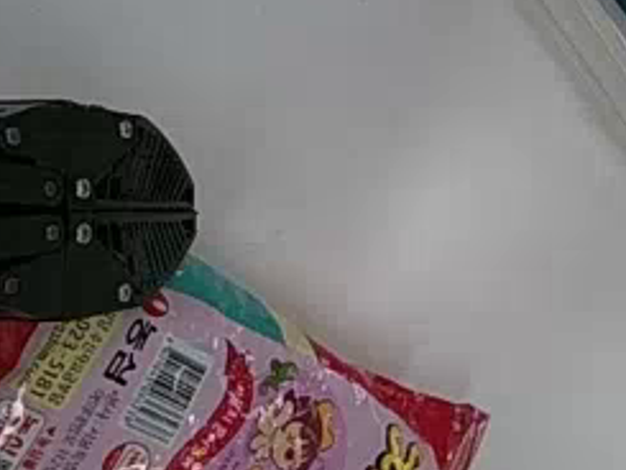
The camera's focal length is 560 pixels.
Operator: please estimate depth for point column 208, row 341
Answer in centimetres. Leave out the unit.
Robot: 20.6
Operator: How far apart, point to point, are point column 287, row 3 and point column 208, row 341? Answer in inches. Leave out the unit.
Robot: 6.5
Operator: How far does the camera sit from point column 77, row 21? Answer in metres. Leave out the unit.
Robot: 0.220
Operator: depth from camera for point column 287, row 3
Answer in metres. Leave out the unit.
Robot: 0.268
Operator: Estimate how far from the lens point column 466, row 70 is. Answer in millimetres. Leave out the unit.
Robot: 333
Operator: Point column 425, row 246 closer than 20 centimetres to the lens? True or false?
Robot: false
